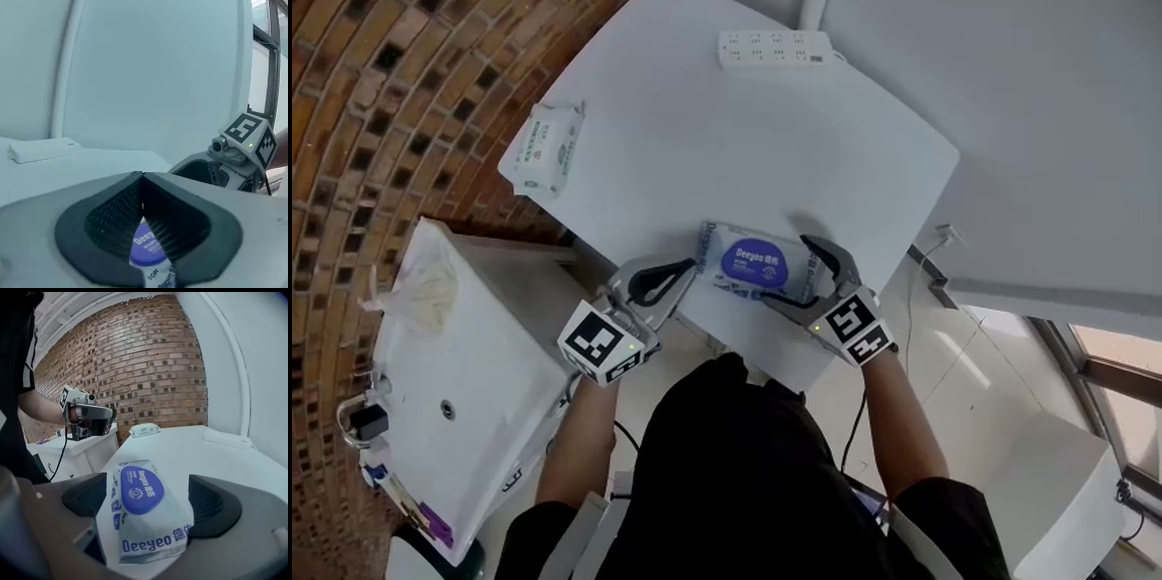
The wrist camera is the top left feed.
How far from the camera would you say point column 140, row 14 is in cm? A rough figure will do.
49 cm
How far from the camera would you say point column 269, row 83 is in cm? A rough figure will do.
134 cm
How far from the camera would you say point column 114, row 145 is in cm? A rough figure will do.
65 cm
